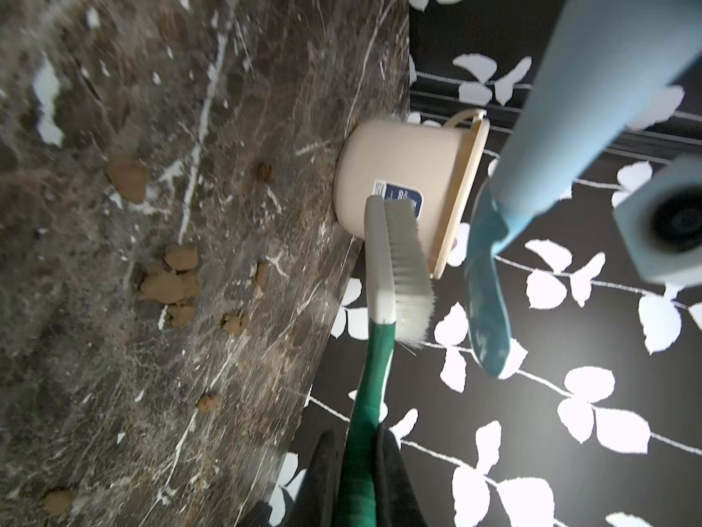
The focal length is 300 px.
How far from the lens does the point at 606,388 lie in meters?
0.560

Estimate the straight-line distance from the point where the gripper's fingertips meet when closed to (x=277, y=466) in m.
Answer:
0.604

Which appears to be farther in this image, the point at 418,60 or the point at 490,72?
the point at 418,60

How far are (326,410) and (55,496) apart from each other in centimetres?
52.6

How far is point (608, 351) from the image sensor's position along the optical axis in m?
0.574

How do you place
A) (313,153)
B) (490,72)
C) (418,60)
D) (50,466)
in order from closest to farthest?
(50,466)
(313,153)
(490,72)
(418,60)

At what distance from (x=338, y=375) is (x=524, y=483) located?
0.406 m

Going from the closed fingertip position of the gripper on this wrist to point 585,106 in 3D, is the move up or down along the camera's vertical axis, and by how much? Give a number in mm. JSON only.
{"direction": "up", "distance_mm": 78}

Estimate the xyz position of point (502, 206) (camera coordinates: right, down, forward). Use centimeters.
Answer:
(4.2, -1.5, 8.1)

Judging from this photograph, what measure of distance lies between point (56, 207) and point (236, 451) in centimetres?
36.3

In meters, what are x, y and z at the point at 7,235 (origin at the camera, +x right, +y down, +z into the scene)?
(-0.149, -0.011, 0.128)

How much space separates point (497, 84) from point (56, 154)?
76.5 cm

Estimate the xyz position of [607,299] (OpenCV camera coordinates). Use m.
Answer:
(0.521, 0.069, 0.595)

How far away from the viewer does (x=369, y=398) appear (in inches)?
3.94

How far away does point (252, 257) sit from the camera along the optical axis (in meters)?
0.301

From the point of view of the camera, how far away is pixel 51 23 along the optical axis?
12.4 centimetres

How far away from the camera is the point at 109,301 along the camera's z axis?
17.7 centimetres

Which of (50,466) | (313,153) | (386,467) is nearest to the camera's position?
(386,467)

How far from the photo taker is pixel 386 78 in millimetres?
516

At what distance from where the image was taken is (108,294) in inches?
6.92

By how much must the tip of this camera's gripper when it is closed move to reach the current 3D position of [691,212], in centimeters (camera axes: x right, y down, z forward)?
(11.2, -6.9, 0.4)

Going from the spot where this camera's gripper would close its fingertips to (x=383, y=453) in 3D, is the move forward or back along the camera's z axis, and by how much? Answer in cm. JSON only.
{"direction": "back", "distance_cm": 1.7}

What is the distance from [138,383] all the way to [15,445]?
0.214 ft

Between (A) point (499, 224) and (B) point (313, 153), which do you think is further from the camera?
(B) point (313, 153)

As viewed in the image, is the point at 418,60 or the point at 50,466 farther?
the point at 418,60

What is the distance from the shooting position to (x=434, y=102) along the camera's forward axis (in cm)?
75.1

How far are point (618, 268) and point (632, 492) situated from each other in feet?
1.256
